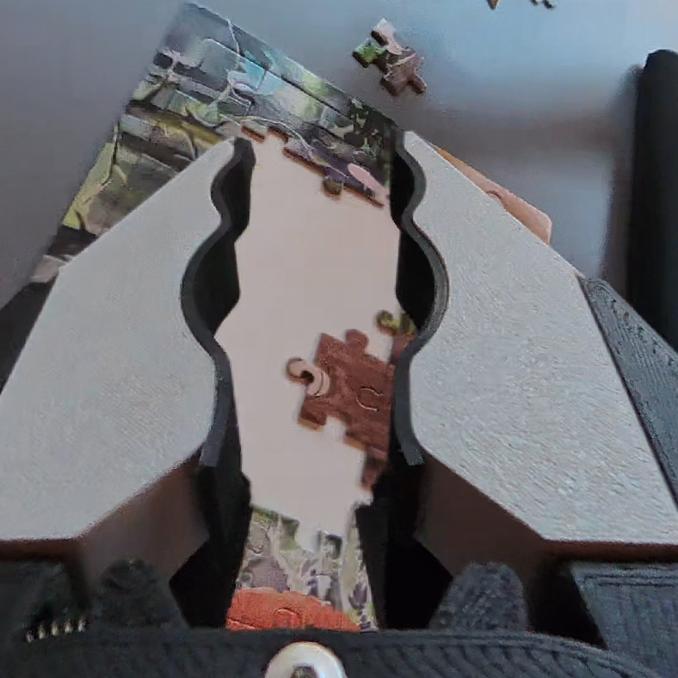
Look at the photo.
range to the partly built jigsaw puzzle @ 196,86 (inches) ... 10.7
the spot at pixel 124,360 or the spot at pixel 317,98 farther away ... spot at pixel 317,98
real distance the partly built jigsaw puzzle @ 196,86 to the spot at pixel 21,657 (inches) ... 10.0
